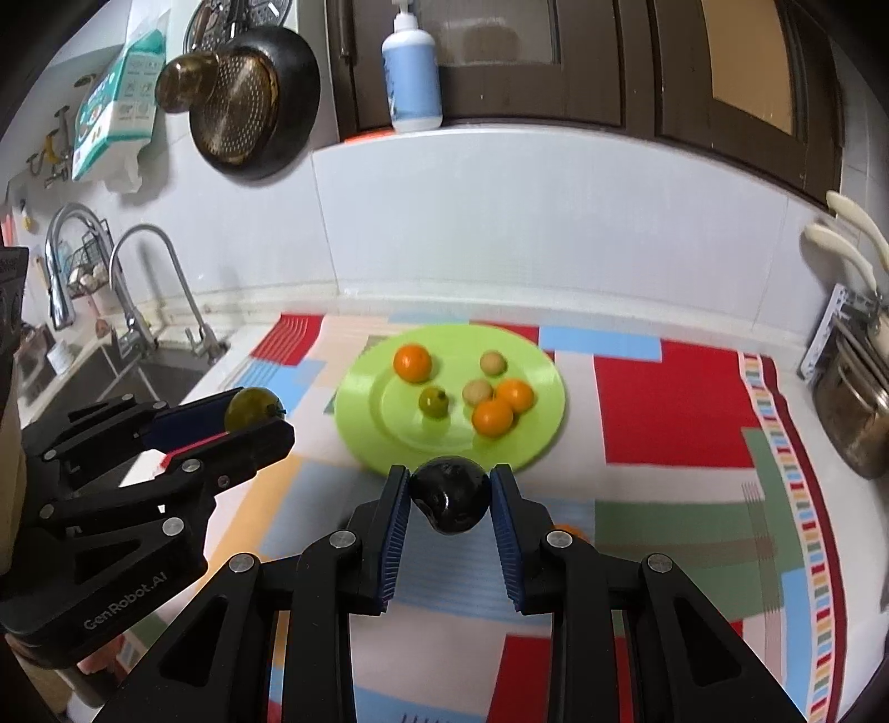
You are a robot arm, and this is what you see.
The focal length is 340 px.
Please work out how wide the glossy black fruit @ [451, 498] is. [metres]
roughly 0.026 m
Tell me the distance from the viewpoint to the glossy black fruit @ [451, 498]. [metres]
roughly 0.106 m
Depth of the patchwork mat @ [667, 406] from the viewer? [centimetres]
roughly 30.4 cm
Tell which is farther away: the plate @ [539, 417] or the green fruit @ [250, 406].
the plate
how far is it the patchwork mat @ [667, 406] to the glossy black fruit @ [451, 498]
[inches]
roughly 11.8 in
